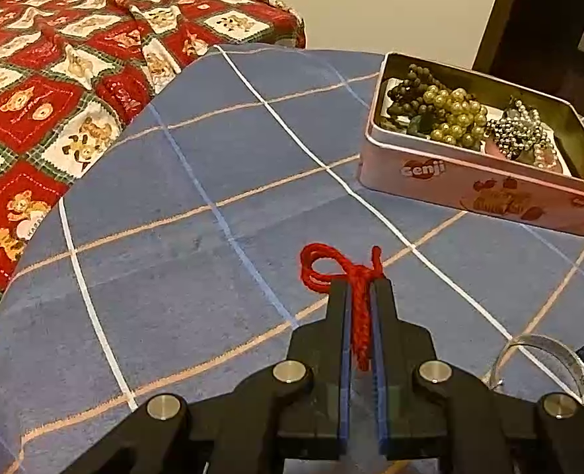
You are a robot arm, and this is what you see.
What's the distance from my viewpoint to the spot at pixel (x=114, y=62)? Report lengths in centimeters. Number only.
36.8
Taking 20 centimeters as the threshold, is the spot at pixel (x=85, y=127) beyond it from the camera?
yes
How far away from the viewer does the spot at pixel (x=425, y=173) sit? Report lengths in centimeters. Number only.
26.0
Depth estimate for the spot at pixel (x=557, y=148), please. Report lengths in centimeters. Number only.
33.6
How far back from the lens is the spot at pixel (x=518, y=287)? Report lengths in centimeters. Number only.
22.6
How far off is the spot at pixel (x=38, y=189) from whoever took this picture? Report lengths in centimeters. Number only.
25.9
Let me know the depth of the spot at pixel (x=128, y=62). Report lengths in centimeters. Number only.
36.3
